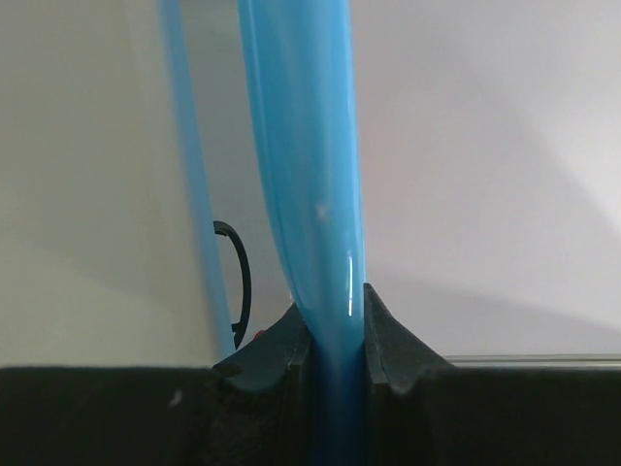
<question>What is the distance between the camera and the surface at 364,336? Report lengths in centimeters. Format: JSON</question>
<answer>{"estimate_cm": 9.5}</answer>
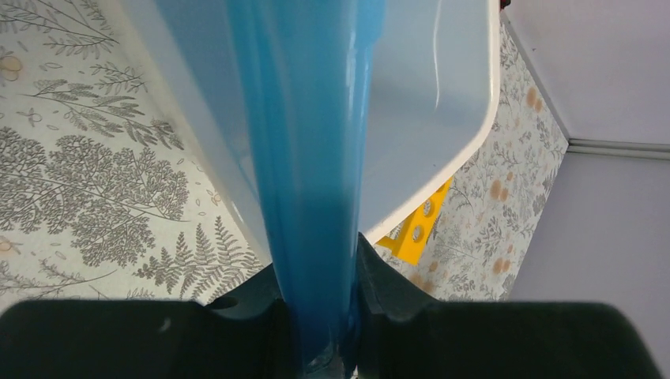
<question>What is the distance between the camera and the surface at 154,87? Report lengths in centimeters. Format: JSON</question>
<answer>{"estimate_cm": 28.4}</answer>
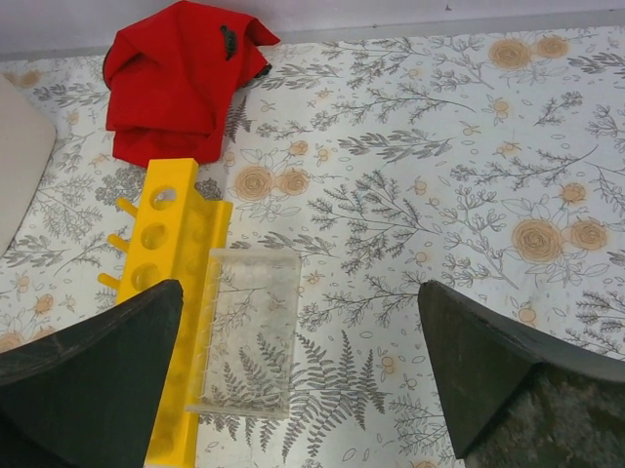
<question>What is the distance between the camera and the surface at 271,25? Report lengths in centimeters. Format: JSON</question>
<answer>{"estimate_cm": 48.7}</answer>
